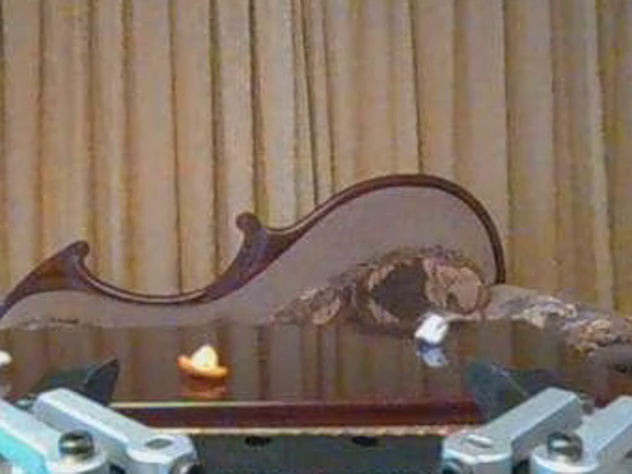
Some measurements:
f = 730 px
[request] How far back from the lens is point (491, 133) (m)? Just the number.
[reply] 2.922
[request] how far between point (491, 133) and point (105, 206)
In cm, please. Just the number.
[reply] 155.6
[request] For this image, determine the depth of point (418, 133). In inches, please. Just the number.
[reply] 115.0
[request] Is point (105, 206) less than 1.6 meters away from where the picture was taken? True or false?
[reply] false
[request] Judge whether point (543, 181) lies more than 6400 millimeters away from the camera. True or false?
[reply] false
